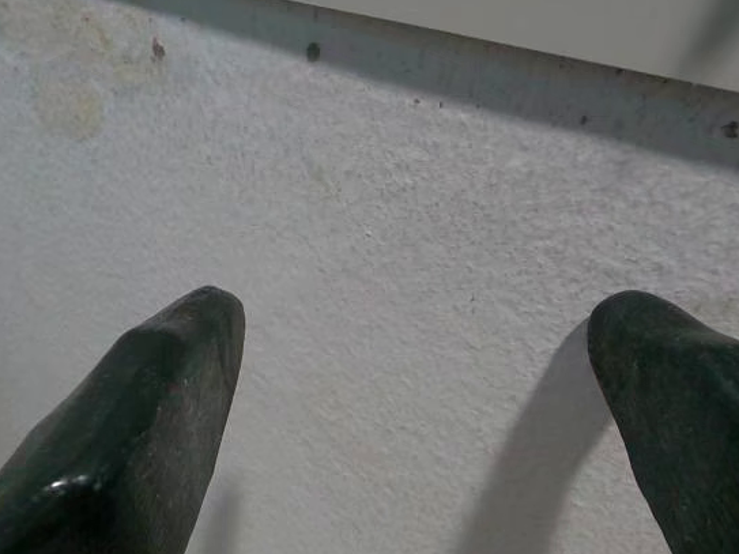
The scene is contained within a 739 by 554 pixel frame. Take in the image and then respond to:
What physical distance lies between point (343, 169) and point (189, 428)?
7.0 cm

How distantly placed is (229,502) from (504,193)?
0.547 ft

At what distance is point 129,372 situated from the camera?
67mm

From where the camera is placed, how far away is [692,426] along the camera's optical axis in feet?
0.232

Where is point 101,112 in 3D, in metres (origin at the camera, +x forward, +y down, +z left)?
(0.169, -0.050, 0.081)

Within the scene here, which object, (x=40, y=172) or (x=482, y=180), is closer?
(x=482, y=180)

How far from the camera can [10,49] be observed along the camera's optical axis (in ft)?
0.603

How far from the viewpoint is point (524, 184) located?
0.103 m

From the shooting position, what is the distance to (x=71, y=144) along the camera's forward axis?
18.4cm

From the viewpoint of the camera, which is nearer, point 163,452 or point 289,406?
point 163,452

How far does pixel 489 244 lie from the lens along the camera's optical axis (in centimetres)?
11.1

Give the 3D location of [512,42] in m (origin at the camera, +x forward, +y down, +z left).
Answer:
(0.094, -0.040, -0.024)

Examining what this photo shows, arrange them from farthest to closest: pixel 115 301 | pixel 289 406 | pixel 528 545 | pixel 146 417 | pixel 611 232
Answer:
pixel 115 301, pixel 289 406, pixel 528 545, pixel 611 232, pixel 146 417

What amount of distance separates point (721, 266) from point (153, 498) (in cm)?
9.1

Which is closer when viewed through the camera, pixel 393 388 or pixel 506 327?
pixel 506 327

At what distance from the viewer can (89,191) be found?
0.188m

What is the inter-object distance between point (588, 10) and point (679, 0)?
0.49 inches

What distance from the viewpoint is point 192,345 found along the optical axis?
7.7cm

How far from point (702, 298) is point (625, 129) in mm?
31

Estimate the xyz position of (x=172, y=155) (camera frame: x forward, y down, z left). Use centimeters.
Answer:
(15.7, -3.4, 5.6)

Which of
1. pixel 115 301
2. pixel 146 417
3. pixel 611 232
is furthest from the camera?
pixel 115 301

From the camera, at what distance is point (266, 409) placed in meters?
0.176
